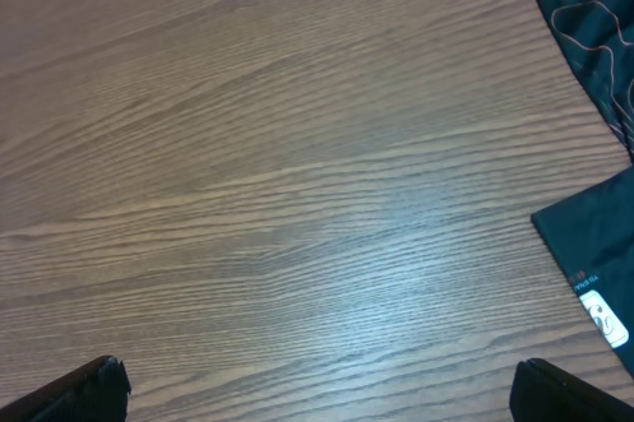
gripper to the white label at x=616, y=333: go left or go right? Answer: right
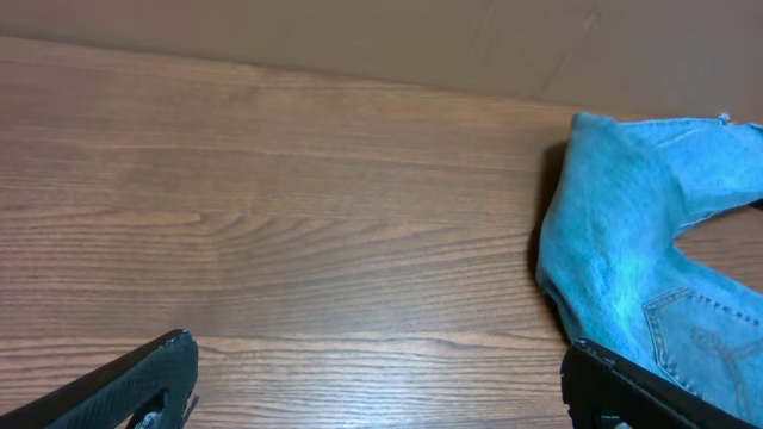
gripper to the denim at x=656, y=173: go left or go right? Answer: right
